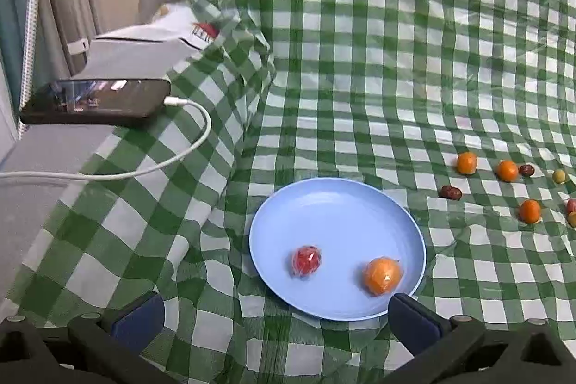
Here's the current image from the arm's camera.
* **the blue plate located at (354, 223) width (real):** 19.7 cm
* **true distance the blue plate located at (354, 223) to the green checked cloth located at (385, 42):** 38.9 cm
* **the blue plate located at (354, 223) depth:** 41.2 cm
